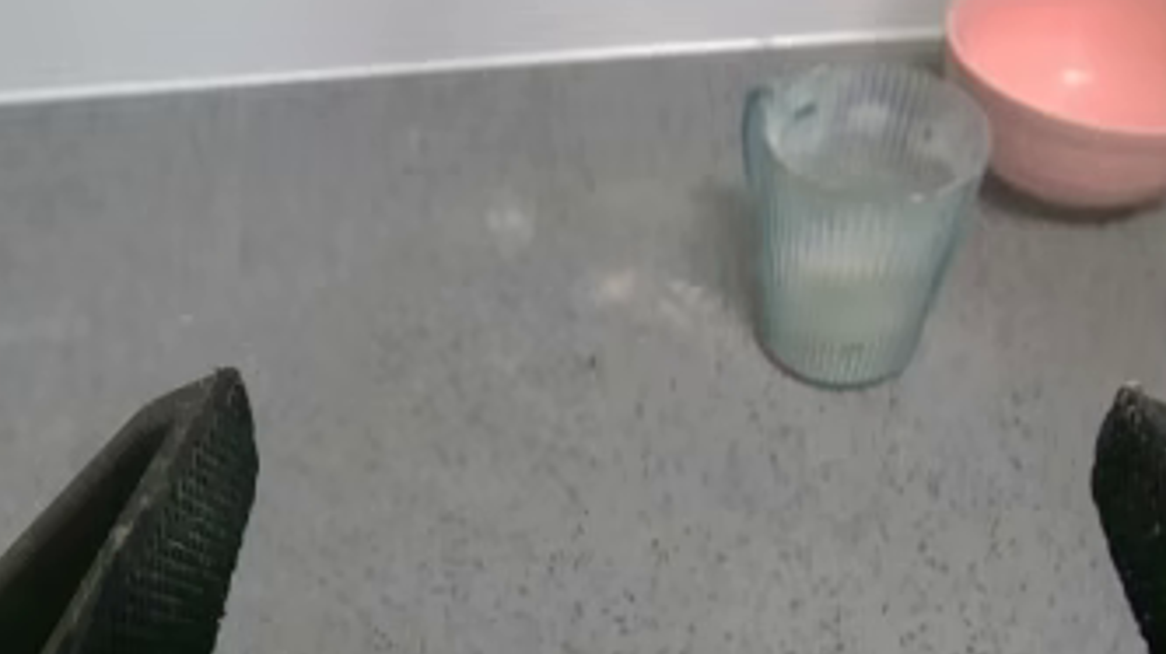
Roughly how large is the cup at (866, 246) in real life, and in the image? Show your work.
True span: about 12.6 cm
Endpoints: (866, 68), (866, 382)
Apparent span = 382 - 68 = 314 px
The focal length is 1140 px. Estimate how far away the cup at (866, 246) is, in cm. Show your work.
Depth = focal length * true span / apparent span = 1140 * 12.6 / 314 = 45.7 cm
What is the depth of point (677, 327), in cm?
50.7
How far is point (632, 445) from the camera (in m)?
0.467
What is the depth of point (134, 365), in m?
0.508
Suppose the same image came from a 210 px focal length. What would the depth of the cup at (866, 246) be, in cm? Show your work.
Depth = focal length * true span / apparent span = 210 * 12.6 / 314 = 8.4 cm
